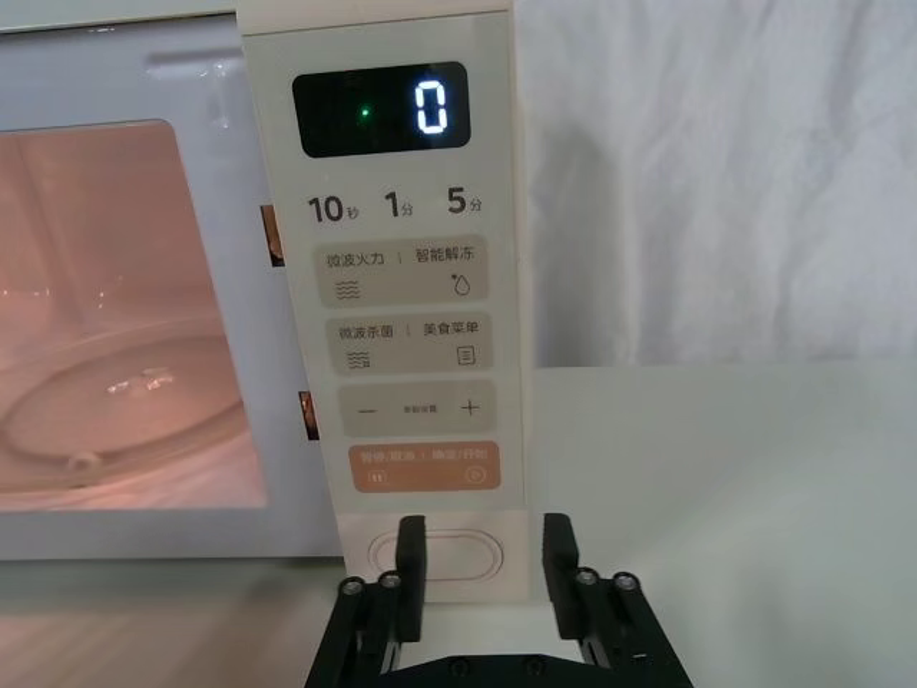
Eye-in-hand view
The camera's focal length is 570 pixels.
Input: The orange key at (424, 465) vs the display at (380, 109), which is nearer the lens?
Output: I'd say the display.
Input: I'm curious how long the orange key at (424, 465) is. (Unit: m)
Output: About 0.058 meters.
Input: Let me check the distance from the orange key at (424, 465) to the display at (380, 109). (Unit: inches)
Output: Around 5.1 inches.
